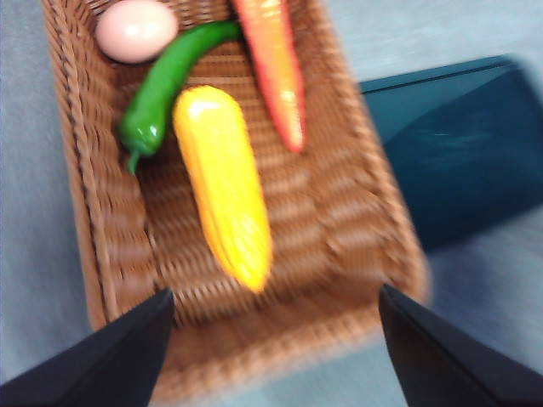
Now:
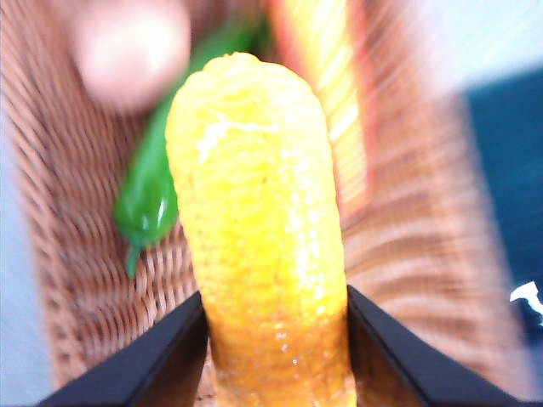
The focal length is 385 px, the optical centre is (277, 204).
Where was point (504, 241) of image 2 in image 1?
[406, 184]
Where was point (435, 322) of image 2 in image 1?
[357, 218]
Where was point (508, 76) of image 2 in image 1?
[406, 73]
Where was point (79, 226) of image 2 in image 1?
[98, 128]
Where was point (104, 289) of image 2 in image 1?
[112, 179]
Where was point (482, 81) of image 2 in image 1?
[388, 75]
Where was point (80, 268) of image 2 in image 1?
[99, 156]
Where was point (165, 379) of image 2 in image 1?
on the gripper
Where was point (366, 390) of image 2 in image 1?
on the gripper
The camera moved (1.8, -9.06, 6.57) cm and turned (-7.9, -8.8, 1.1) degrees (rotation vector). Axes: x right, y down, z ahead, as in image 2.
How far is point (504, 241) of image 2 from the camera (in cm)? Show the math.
Same point in image 1: (406, 184)
Lens distortion: small
Without the rotation = (406, 184) rotated by (7.9, 8.8, -1.1) degrees = (478, 123)
Disparity in y = 123 - 241 = -118 px
Pixels from centre = 123 - 204 = -81 px
Depth = (focal length × move down - pixels from centre × move ahead) / disparity = (385 × (-9.06) - (-81) × 6.57) / (-118) = (-3488.1 - (-532.17)) / (-118) = -2955.93 / (-118) = 25.1 cm
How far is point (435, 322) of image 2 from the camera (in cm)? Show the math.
Same point in image 1: (357, 218)
Lens distortion: small
Without the rotation = (357, 218) rotated by (7.9, 8.8, -1.1) degrees = (422, 162)
Disparity in y = 162 - 322 = -160 px
Pixels from centre = 162 - 204 = -42 px
Depth = (focal length × move down - pixels from centre × move ahead) / disparity = (385 × (-9.06) - (-42) × 6.57) / (-160) = (-3488.1 - (-275.94)) / (-160) = -3212.16 / (-160) = 20.1 cm
